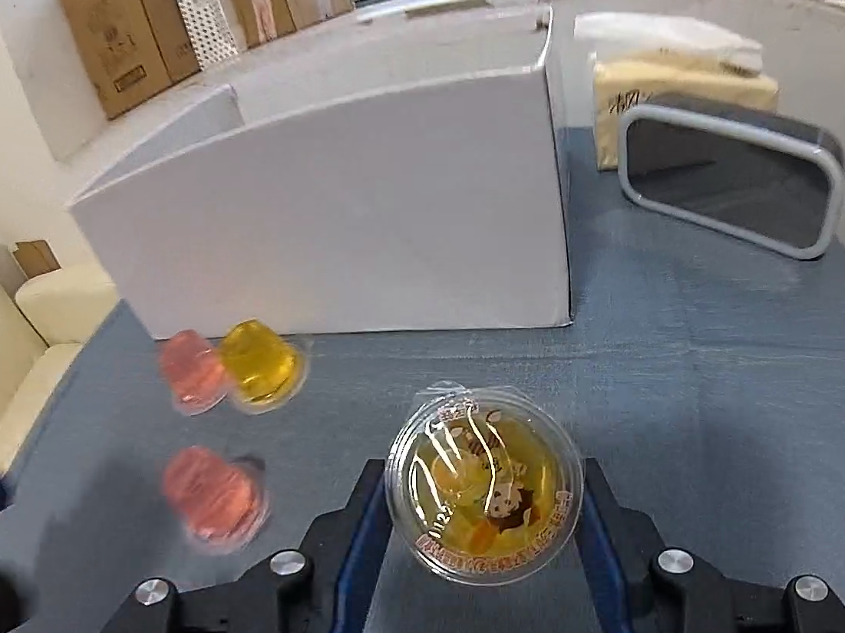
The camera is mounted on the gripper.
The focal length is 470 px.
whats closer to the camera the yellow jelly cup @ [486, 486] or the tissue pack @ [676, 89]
The yellow jelly cup is in front.
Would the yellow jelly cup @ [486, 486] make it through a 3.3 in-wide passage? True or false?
True.
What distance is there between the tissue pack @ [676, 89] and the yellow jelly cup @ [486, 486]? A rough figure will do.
Just about 28 cm.
